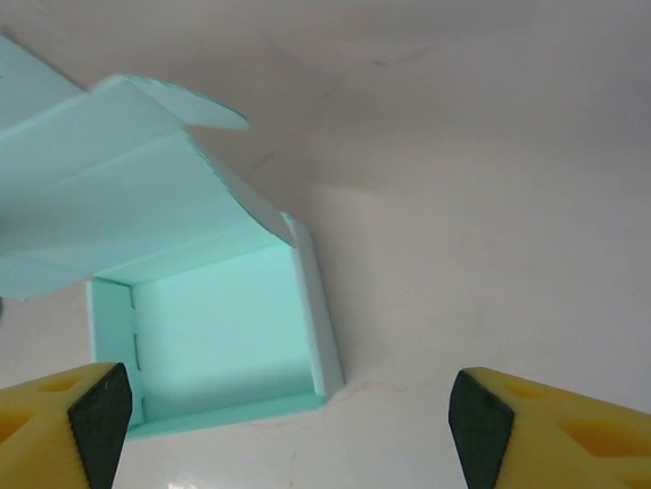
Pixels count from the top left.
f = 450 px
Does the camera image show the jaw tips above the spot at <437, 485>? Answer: Yes.
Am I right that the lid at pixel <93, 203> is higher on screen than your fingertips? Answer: Yes.
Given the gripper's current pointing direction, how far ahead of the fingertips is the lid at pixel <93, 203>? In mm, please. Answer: That'd be 125 millimeters.
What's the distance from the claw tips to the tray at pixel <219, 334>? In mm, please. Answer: I estimate 221 millimeters.
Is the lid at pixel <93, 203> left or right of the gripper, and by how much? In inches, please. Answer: 3.7 inches to the left, roughly.
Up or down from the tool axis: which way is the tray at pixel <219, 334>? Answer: It's down in the gripper's frame.
